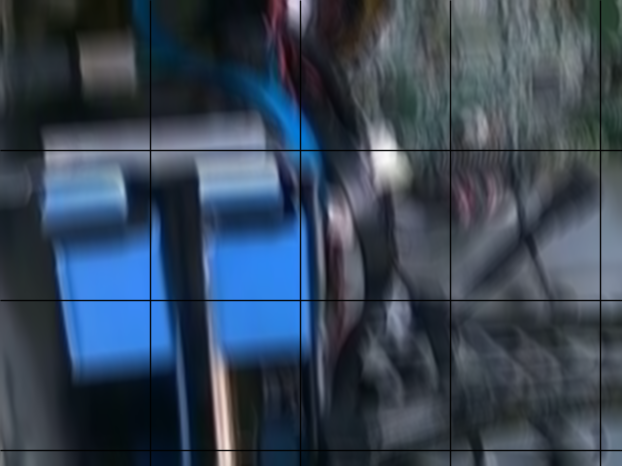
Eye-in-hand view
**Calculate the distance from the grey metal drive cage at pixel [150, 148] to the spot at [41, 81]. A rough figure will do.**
3 centimeters

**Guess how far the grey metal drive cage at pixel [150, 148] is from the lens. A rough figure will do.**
16 centimeters

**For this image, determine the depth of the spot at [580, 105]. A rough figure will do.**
31 centimeters

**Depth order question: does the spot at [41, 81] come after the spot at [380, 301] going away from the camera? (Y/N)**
N

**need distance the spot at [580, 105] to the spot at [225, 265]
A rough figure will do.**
20 centimeters

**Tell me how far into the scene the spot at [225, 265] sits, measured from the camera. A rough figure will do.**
16 centimeters

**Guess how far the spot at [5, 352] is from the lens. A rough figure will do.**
17 centimeters

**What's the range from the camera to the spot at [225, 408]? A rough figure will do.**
18 centimeters

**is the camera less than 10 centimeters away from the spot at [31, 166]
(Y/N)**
N

